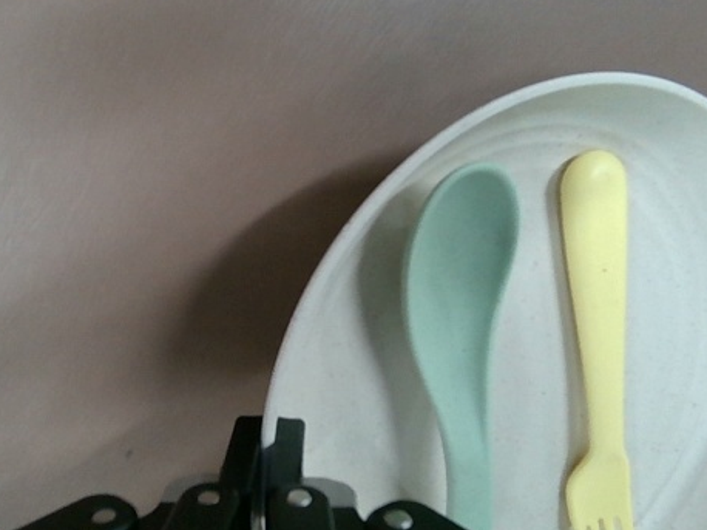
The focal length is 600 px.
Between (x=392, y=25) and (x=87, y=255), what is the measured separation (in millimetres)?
118

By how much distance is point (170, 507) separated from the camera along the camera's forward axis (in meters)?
0.122

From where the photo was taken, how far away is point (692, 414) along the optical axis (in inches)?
10.00

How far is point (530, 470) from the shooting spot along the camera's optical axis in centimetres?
24.0

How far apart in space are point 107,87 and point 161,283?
0.059m

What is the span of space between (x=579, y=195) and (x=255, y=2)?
12.5 centimetres

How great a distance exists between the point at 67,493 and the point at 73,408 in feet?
0.092

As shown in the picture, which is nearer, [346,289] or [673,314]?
[346,289]

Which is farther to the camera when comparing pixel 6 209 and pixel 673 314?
pixel 673 314

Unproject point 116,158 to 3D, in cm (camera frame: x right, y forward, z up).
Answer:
(-6.9, 16.8, 3.1)

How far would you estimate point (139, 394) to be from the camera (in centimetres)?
18.3

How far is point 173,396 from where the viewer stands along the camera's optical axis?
18.7cm

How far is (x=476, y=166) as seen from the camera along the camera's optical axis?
0.602 ft

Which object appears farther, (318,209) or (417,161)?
(318,209)

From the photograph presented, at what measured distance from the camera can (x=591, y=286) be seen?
221mm

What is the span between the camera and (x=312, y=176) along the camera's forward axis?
0.189 meters

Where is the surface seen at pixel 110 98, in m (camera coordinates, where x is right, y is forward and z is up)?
(-0.069, 0.164, 0.048)

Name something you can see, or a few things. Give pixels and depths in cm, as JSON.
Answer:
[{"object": "spoon", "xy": [462, 314], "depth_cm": 19.8}, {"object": "fork", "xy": [598, 337], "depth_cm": 22.8}]
